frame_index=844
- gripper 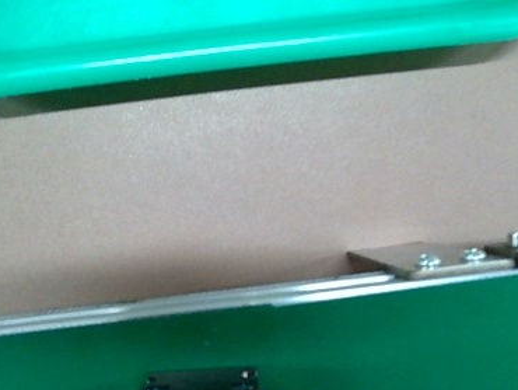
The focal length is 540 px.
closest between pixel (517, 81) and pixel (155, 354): pixel (155, 354)
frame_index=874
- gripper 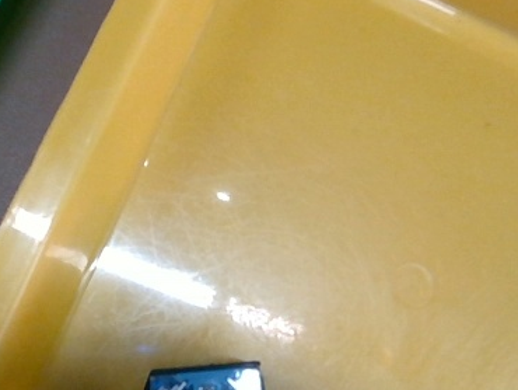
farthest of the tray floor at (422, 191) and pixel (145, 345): tray floor at (422, 191)
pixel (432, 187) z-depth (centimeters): 20.9
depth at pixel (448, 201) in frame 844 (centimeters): 23.3
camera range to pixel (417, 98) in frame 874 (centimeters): 21.7
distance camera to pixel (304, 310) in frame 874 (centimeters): 19.0
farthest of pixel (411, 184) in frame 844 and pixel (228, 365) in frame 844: pixel (411, 184) in frame 844
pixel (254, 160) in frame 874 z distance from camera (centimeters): 19.9
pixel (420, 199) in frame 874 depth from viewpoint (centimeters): 20.7
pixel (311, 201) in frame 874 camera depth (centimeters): 20.0
